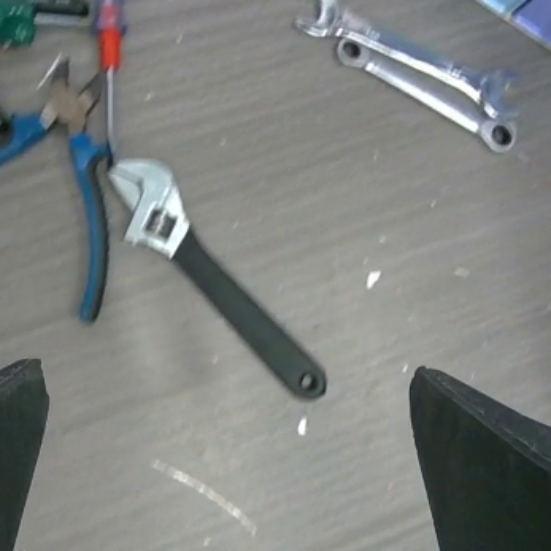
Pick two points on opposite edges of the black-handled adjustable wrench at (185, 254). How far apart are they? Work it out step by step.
Actual span ≈ 18.2 cm
Edges: (116, 164), (295, 396)
Apparent span = √((295 − 116)² + (396 − 164)²) = 293 px
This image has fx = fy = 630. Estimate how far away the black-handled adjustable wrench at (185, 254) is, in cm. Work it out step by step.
Depth = focal length × actual span / apparent span = 630 × 18.2 / 293 = 39.1 cm
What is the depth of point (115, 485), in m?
0.377
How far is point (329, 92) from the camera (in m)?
0.411
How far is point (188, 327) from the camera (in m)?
0.388
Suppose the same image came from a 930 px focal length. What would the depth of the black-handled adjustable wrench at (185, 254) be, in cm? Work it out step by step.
Depth = focal length × actual span / apparent span = 930 × 18.2 / 293 = 57.8 cm
